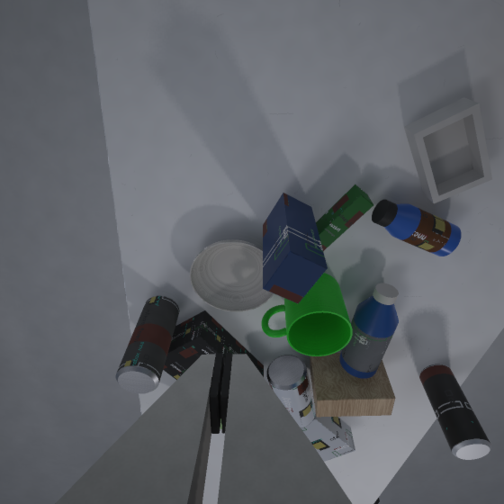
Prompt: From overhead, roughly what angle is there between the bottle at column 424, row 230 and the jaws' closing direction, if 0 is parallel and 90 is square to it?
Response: 24°

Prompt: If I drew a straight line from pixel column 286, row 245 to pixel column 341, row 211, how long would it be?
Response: 0.11 metres

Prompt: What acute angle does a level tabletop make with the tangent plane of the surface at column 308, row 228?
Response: 90°

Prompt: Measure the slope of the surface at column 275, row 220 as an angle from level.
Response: 90°

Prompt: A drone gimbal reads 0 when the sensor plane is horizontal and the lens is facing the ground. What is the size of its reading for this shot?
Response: 34°

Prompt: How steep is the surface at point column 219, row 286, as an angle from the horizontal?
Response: 30°

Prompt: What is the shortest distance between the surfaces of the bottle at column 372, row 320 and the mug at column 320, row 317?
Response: 0.02 metres

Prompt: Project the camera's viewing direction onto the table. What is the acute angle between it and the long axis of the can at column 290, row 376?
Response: 15°

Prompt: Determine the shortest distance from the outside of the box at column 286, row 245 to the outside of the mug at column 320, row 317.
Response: 0.06 metres

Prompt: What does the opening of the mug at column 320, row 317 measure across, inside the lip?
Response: 0.08 metres

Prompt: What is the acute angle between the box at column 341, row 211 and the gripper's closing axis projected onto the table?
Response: 51°

